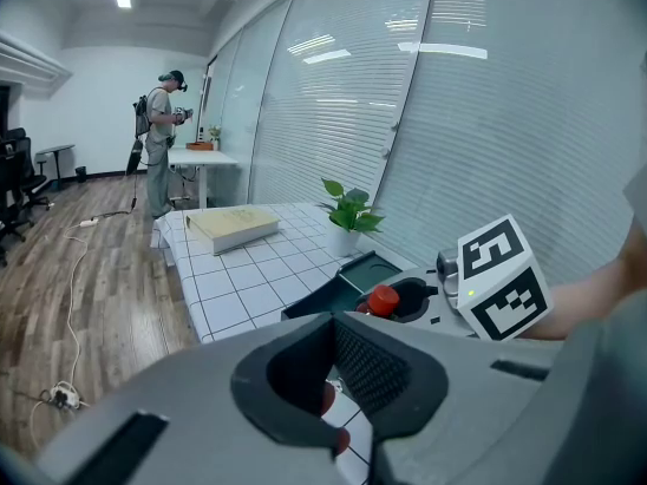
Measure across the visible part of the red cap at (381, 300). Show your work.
Real span ≈ 3.1 cm
Edges: (369, 294), (396, 307)
Apparent span = √((396 − 369)² + (307 − 294)²) = 30 px
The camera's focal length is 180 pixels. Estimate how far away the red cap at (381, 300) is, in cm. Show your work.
Distance = focal length × real span / apparent span = 180 × 3.1 / 30 = 18.6 cm
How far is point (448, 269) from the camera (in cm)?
15.2
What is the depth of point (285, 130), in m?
1.003
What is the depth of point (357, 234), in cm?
47.7
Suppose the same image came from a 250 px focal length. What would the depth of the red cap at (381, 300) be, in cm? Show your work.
Distance = focal length × real span / apparent span = 250 × 3.1 / 30 = 25.8 cm
